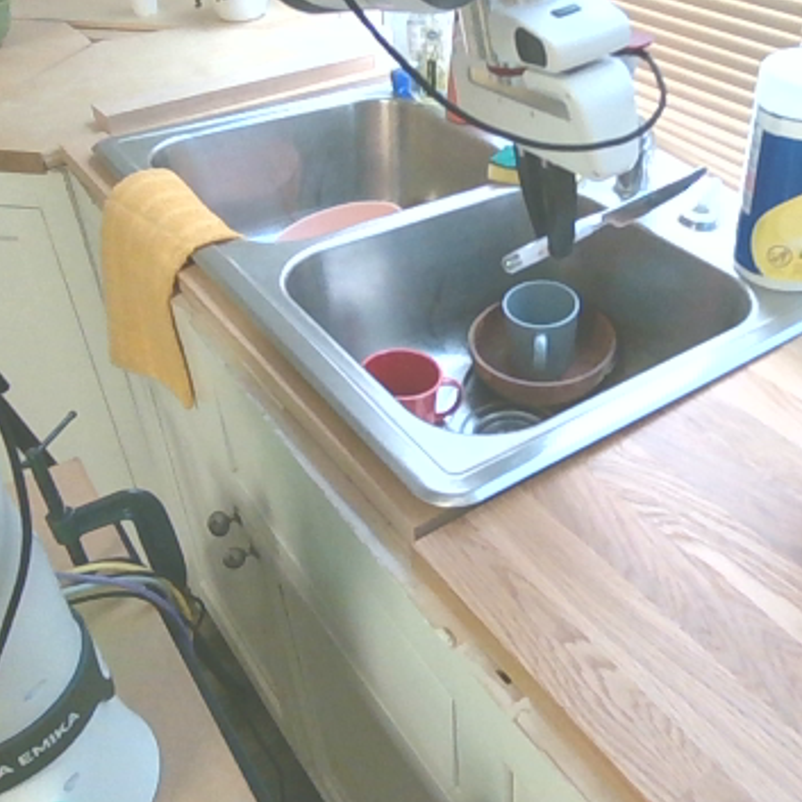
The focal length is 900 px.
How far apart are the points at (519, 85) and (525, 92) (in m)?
0.009
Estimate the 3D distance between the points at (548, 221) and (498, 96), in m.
0.104
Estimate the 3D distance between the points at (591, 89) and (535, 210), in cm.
15.7
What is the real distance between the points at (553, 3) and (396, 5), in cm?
11.6
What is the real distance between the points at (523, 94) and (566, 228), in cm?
11.9
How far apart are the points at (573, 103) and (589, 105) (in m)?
0.011
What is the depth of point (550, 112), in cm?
63.2
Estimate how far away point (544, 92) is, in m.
0.629
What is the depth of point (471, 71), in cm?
71.1
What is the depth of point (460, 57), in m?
0.712
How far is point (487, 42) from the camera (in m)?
0.615
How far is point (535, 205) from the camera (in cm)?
72.7
